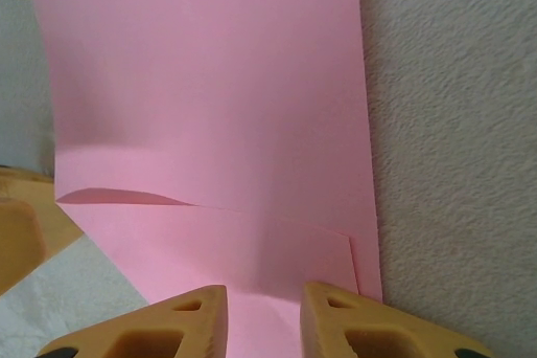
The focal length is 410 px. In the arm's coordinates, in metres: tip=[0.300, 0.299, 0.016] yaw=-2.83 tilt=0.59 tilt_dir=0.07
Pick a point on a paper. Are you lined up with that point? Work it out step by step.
Paper: at (202, 29)
Where the gripper would land: (276, 292)
Error right in the image ~ -0.018 m
Error up in the image ~ 0.059 m
Image right, in the arm's axes = (cos(yaw), sin(yaw)) = (cos(-2.83), sin(-2.83)) = (-0.952, -0.307)
Image up, in the arm's axes = (-sin(yaw), cos(yaw)) = (0.307, -0.952)
Move = error right * image right + error up * image up = -0.018 * (-0.952, -0.307) + 0.059 * (0.307, -0.952) = (0.035, -0.051) m
Goal = tip + move = (0.300, 0.299) + (0.035, -0.051) = (0.335, 0.248) m
Length of the move = sqrt(0.035**2 + (-0.051)**2) = 0.062 m
Lined up (within 0.02 m)? 0.062 >= 0.02, so no
